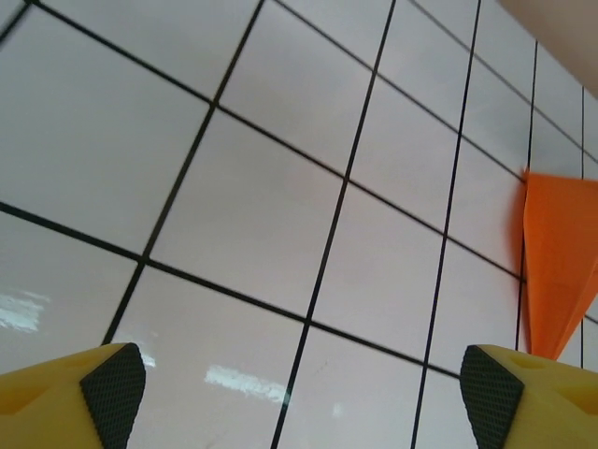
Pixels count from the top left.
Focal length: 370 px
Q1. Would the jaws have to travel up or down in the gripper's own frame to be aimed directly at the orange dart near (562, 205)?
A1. The gripper should go down.

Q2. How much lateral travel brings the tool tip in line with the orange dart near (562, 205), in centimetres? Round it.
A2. Best guess: 24 cm to the right.

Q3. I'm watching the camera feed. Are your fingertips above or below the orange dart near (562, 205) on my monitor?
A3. The fingertips appear below the orange dart near (562, 205) in the picture.

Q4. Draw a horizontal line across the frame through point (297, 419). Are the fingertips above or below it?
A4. In the frame, the fingertips are above point (297, 419).

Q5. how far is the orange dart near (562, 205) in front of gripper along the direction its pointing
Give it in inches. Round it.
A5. The orange dart near (562, 205): 9 in.

